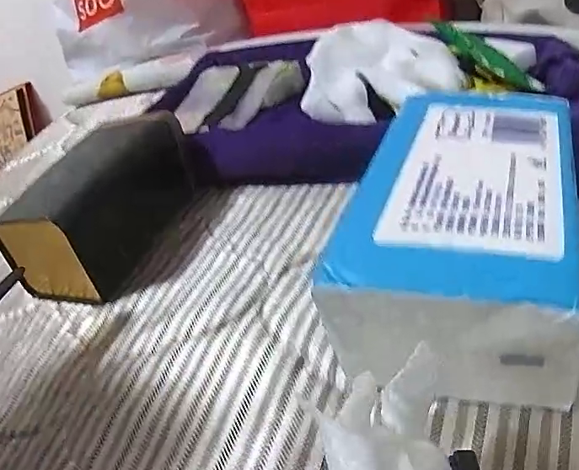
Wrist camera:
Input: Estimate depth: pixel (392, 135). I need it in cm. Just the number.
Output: 23.7
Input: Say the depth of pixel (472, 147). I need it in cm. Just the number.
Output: 21.0
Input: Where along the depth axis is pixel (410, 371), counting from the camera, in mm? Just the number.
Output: 127
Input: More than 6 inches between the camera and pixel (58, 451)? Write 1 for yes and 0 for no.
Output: 1
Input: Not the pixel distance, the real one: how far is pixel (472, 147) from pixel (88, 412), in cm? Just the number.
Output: 21.4
